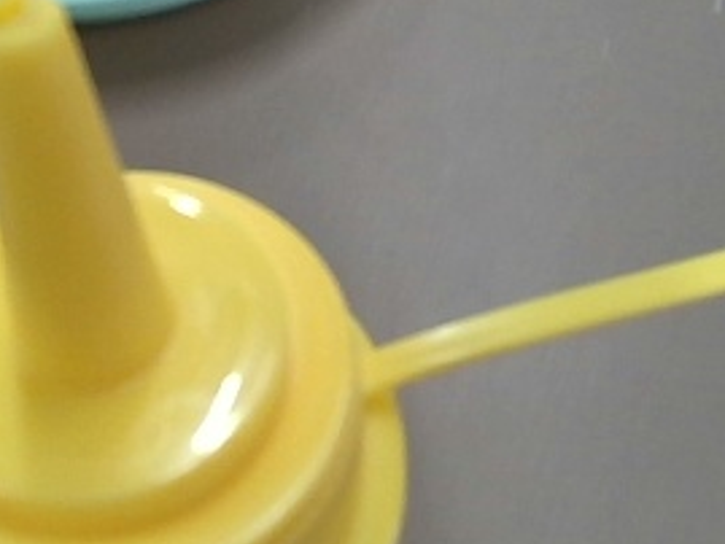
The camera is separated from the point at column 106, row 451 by 8.1 cm.
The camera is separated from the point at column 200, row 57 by 27.9 cm.
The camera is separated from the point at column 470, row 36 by 27.9 cm.
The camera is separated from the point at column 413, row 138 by 26.5 cm.
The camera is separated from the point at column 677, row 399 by 23.2 cm.
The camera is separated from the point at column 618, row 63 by 27.3 cm.
